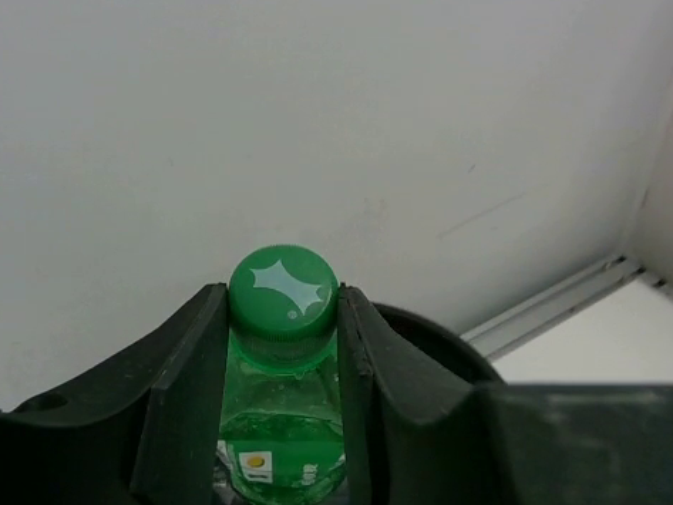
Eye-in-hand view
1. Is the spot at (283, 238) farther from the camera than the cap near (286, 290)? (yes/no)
Yes.
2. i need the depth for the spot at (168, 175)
38.7 centimeters.
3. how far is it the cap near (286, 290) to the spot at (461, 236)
49.8 centimeters.
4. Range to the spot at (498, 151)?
57.5 centimeters.
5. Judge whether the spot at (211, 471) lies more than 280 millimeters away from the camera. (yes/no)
No.
